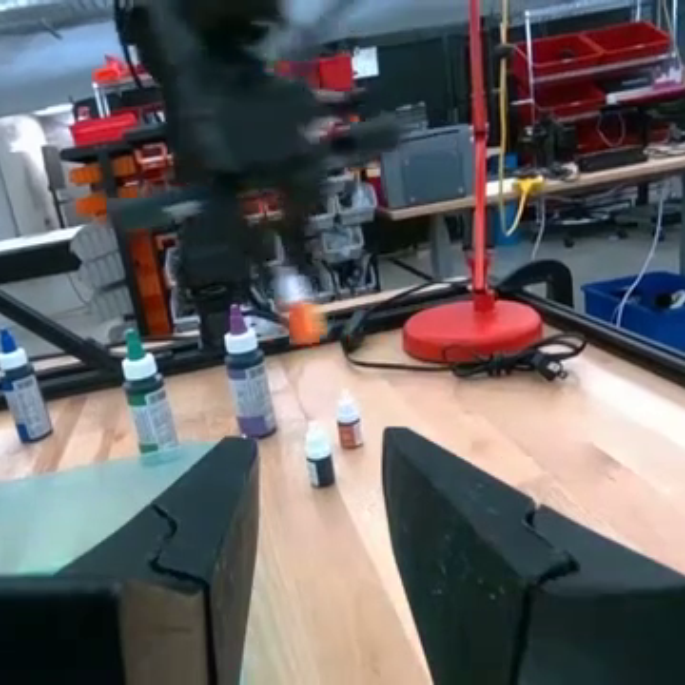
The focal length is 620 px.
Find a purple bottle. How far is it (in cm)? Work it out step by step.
Location: (244, 354)
Edges: (233, 305), (259, 435)
Apparent size = sqrt((259 - 233)^2 + (435 - 305)^2) = 133 px
Real size ≈ 11.8 cm
Depth = focal length * real size / apparent size = 620 * 11.8 / 133 = 55.0 cm
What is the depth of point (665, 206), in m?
3.480
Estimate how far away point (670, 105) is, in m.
3.285
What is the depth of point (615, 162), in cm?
245.1
